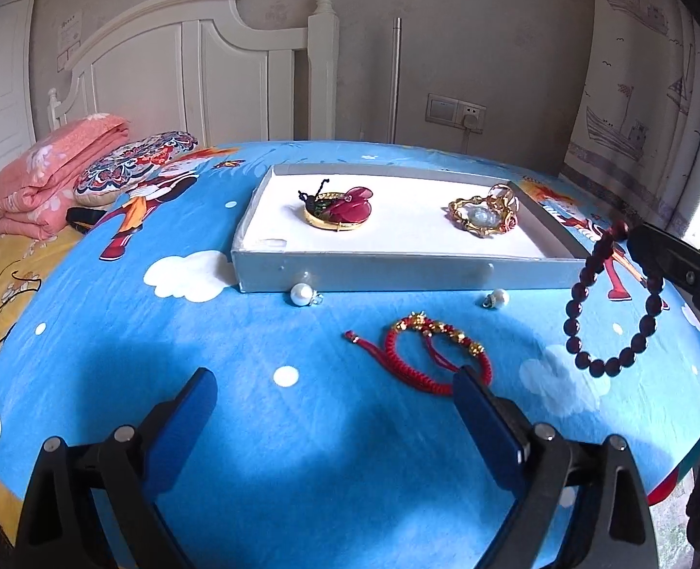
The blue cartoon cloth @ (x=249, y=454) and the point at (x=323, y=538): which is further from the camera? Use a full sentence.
Comparing how far the blue cartoon cloth @ (x=249, y=454) and the point at (x=323, y=538) are from the camera, the farther is the blue cartoon cloth @ (x=249, y=454).
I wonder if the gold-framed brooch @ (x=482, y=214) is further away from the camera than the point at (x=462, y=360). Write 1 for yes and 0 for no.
1
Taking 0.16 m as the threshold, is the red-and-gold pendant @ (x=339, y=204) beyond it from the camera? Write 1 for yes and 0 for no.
1
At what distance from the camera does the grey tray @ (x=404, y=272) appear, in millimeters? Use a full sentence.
From where the picture was taken, the grey tray @ (x=404, y=272) is about 191 mm away.
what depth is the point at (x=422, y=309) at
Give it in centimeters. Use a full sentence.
The point at (x=422, y=309) lies at roughly 19.2 cm from the camera.
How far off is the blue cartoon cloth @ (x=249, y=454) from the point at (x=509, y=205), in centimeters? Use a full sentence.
Going straight from the point at (x=509, y=205) to the blue cartoon cloth @ (x=249, y=454) covers 30.6 cm.
